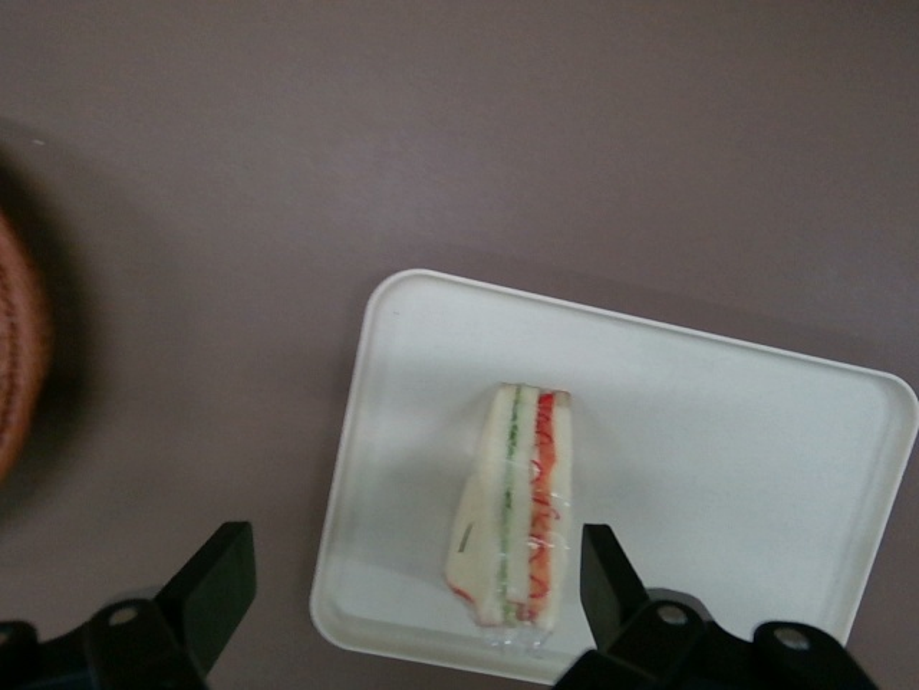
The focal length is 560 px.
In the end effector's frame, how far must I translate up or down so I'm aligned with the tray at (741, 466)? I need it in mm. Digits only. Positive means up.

-62

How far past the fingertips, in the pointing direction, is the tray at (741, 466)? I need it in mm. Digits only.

210

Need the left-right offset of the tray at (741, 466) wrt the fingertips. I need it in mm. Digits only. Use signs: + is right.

205

